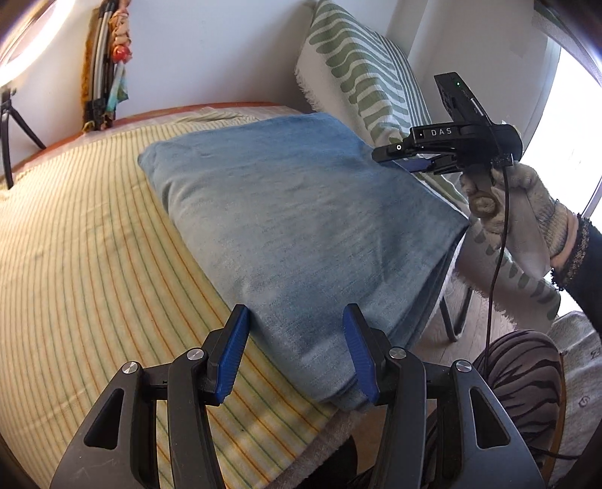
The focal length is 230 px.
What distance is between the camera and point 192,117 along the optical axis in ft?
1.126

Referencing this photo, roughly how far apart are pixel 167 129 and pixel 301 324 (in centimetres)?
37.0

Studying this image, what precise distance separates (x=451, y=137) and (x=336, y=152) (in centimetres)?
12.9

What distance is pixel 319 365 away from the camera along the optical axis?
0.101 metres

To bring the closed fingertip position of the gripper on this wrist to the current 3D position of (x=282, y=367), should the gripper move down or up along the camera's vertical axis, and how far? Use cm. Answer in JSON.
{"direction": "down", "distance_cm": 2.7}

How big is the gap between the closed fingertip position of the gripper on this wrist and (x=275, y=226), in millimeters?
55

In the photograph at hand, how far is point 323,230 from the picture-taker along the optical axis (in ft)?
0.520

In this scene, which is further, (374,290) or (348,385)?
(374,290)

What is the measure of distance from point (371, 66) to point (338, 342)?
67.8 cm

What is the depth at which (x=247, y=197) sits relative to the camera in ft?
0.528

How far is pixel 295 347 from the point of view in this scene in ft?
0.345

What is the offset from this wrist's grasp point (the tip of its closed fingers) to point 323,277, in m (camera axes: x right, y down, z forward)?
(0.014, -0.018, 0.003)

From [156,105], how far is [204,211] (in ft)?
1.445

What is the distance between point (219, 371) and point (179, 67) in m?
0.574

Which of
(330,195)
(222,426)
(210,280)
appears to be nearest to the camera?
(222,426)

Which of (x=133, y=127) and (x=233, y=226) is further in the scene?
(x=133, y=127)

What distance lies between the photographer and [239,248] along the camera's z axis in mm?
132

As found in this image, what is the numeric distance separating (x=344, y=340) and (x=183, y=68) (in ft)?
1.915

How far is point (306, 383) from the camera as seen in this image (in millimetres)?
101

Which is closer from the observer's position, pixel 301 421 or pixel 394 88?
pixel 301 421

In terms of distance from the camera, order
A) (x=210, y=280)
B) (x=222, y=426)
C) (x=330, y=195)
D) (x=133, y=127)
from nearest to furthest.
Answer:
(x=222, y=426)
(x=210, y=280)
(x=330, y=195)
(x=133, y=127)

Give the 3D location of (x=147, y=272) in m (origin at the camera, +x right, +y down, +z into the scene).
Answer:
(-0.107, 0.017, 0.138)

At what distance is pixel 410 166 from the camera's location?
279 mm

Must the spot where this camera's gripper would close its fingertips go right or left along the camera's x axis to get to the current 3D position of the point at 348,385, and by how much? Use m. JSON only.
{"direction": "right", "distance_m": 0.024}

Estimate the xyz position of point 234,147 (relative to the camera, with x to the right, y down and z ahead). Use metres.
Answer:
(-0.061, -0.096, 0.198)

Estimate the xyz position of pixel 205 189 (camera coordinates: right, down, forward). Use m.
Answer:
(-0.068, -0.044, 0.156)

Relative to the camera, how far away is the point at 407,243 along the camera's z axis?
0.166 meters
